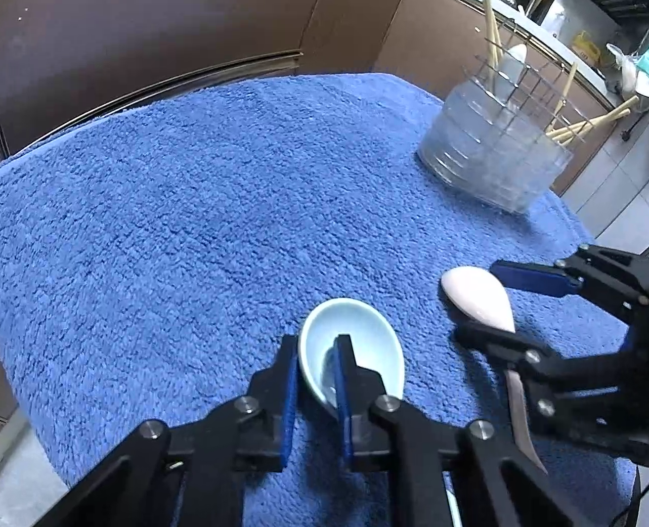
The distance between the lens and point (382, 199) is 212 mm.
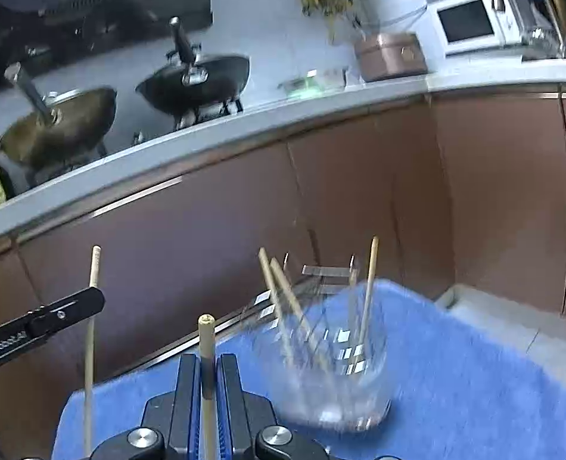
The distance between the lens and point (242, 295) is 742 mm.
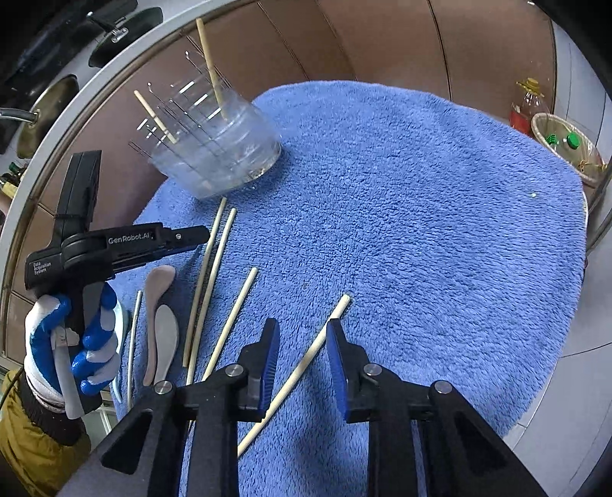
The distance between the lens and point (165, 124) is 182 mm.
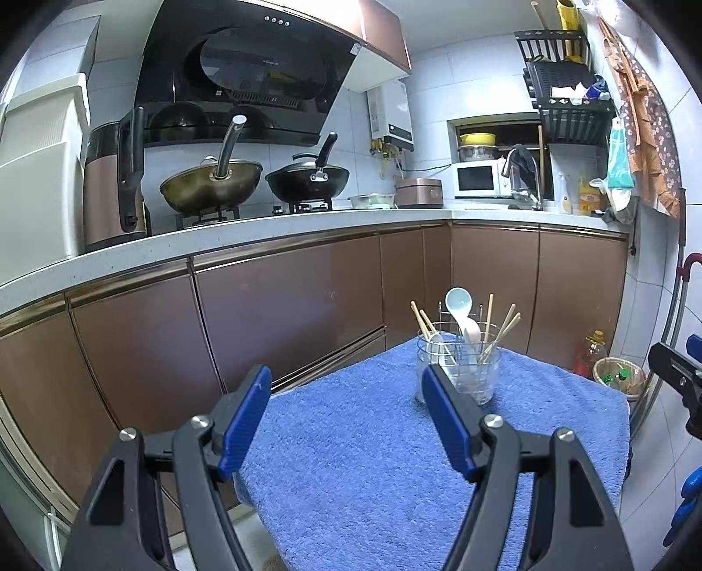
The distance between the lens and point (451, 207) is 1701 mm.
